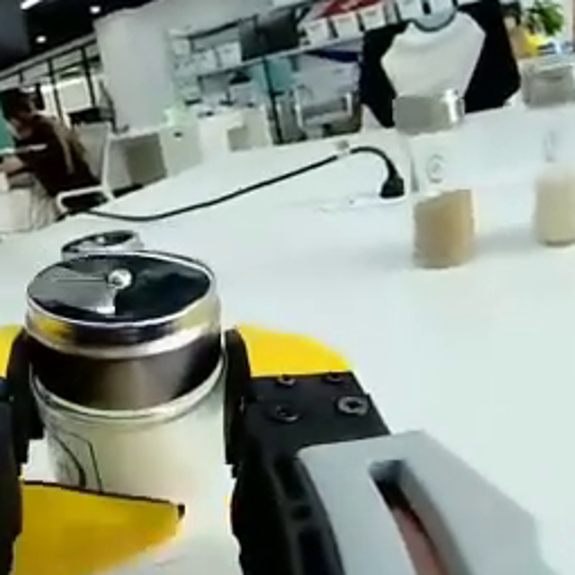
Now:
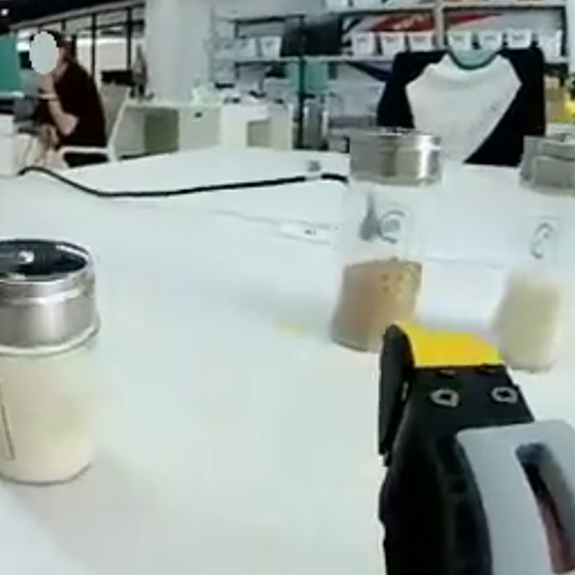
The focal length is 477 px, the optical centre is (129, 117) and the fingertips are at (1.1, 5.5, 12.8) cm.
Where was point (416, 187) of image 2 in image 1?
[450, 130]
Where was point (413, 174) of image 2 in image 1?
[446, 121]
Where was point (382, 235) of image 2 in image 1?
[429, 178]
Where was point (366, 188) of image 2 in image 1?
[413, 141]
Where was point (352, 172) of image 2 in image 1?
[400, 132]
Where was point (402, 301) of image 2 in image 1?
[464, 222]
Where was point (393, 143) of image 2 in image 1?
[425, 99]
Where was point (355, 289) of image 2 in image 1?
[427, 222]
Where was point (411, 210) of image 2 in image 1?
[448, 152]
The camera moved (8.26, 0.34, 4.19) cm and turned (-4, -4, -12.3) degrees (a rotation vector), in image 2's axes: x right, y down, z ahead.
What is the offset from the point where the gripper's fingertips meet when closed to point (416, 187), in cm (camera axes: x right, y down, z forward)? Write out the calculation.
In image 1: (450, 130)
Lens distortion: too large to triangulate
Depth ≈ 20.8 cm
Right of the camera ≈ 14.5 cm
Down from the camera ≈ 3.6 cm
Offset = (right, down, depth) - fingertips = (14.5, 3.6, 20.8) - (1.1, 5.5, 12.8) = (13.4, -1.9, 8.0) cm
Between the fingers? no
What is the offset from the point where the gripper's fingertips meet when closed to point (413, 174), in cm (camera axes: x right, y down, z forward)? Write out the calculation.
In image 1: (446, 121)
Lens distortion: too large to triangulate
Depth ≈ 20.8 cm
Right of the camera ≈ 14.3 cm
Down from the camera ≈ 2.9 cm
Offset = (right, down, depth) - fingertips = (14.3, 2.9, 20.8) - (1.1, 5.5, 12.8) = (13.2, -2.6, 8.0) cm
Between the fingers? no
